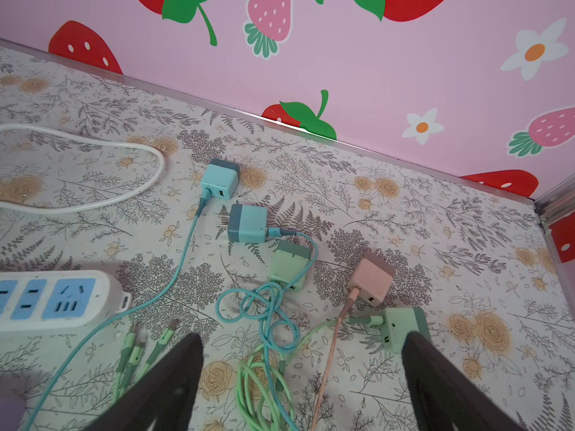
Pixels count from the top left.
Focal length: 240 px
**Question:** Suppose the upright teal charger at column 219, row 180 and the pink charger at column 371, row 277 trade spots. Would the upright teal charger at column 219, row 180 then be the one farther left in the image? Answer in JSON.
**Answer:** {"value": "no"}

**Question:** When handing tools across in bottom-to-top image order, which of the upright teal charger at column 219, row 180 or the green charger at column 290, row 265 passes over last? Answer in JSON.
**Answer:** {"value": "the upright teal charger"}

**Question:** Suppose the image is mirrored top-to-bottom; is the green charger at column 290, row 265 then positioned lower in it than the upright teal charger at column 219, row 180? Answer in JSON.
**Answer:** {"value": "no"}

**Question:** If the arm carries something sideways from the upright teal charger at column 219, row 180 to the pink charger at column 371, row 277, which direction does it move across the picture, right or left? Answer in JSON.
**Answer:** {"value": "right"}

